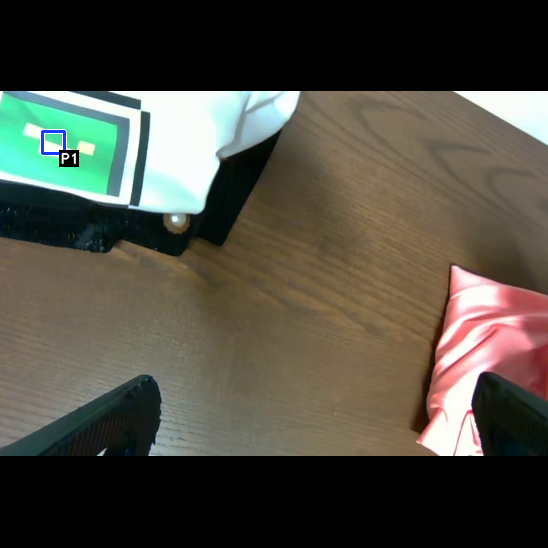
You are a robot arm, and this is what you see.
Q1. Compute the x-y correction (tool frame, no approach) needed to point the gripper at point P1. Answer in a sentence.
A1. To aim the arm at point P1, jog it 15.5 centimetres left and 5.7 centimetres up.

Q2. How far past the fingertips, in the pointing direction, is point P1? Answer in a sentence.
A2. Only counting the approach direction, point P1 is forward of the fingertip plane by 14.2 centimetres.

